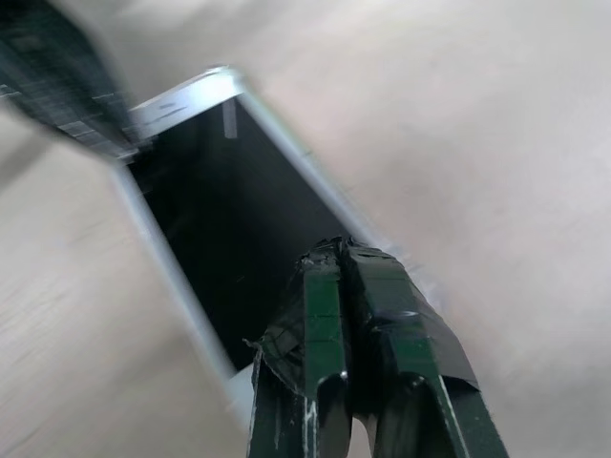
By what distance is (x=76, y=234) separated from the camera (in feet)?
0.46

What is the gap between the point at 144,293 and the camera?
4.84 inches

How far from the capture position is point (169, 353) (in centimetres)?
11.2

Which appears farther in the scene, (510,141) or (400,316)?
(510,141)

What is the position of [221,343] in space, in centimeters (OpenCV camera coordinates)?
(-2.3, 3.3, 10.8)

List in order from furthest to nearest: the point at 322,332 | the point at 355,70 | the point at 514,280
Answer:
the point at 355,70, the point at 514,280, the point at 322,332

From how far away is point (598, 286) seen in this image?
98 millimetres

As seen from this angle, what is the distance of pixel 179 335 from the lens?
0.11m

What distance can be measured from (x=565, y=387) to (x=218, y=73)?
15.5 cm

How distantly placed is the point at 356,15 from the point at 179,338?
5.67 inches

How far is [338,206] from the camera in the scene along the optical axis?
4.77 inches

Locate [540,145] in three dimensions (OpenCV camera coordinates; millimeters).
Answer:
(76, -26, 118)

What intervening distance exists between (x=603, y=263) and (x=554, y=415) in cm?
4.3

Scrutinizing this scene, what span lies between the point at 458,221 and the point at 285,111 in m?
0.07

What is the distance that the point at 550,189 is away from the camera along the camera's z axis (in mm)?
112

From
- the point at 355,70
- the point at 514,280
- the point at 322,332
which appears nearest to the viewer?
the point at 322,332

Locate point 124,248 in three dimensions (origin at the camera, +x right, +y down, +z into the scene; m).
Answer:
(-0.062, 0.007, 0.132)

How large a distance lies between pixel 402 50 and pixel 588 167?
3.05 inches

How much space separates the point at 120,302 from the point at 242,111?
3.20 inches

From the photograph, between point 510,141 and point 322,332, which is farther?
point 510,141

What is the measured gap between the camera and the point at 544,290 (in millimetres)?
101

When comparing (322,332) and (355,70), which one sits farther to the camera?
(355,70)

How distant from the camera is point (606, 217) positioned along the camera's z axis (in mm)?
105
